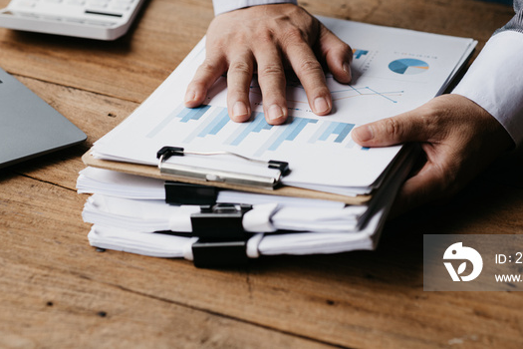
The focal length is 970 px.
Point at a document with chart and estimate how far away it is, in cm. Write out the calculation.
Position in the image: (304, 132)
Edges: (95, 156), (471, 51)
Size in pixels = √((471 − 95)² + (156 − 51)²) = 390 px
Physical size ≈ 29.3 cm
Depth = focal length × physical size ÷ size in pixels = 970 × 29.3 ÷ 390 = 72.9 cm
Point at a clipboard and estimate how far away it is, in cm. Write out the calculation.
Position in the image: (217, 183)
Edges: (82, 160), (367, 201)
Size in pixels = √((367 − 82)² + (201 − 160)²) = 288 px
Physical size ≈ 19.9 cm
Depth = focal length × physical size ÷ size in pixels = 970 × 19.9 ÷ 288 = 67.0 cm
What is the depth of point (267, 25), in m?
0.84
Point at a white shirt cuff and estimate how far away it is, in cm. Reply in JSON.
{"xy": [516, 82], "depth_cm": 74.2}
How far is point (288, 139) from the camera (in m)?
0.70
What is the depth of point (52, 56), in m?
0.88
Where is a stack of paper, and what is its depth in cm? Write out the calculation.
Position in the image: (296, 144)
Edges: (84, 215), (469, 54)
Size in pixels = √((469 − 84)² + (215 − 54)²) = 417 px
Physical size ≈ 29.4 cm
Depth = focal length × physical size ÷ size in pixels = 970 × 29.4 ÷ 417 = 68.4 cm
